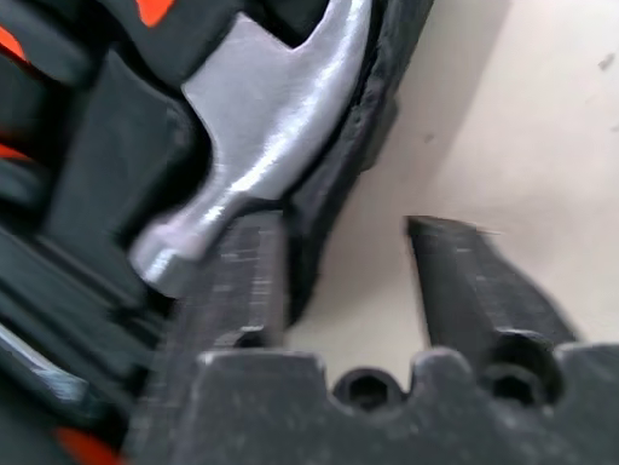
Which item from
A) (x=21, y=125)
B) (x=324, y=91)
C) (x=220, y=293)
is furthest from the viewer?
(x=21, y=125)

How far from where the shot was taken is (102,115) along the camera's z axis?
112 mm

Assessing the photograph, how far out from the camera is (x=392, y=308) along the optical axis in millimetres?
116

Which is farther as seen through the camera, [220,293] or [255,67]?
[255,67]

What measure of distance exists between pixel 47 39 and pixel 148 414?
95 millimetres

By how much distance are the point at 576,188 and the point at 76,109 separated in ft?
0.40

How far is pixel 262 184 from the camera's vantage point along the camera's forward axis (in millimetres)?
101

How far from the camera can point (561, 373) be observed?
0.178 ft

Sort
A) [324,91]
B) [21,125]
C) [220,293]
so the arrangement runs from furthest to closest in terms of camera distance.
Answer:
[21,125] > [324,91] > [220,293]

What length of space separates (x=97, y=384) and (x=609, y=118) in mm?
138

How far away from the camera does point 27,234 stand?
0.12 metres

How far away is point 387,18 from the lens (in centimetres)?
9.4

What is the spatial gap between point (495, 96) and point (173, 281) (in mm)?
85

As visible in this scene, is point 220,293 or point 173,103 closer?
point 220,293

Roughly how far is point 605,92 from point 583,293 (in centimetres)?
4.5

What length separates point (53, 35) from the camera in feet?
0.37

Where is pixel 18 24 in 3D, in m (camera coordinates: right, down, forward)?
(-0.069, -0.049, 0.112)

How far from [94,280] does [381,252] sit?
7.0cm

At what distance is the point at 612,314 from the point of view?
4.16 inches

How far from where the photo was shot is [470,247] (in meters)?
0.09

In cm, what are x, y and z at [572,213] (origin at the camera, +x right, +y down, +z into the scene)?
(6.0, -0.4, 10.7)

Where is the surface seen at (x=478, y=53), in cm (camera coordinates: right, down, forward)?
(4.0, -4.3, 11.2)
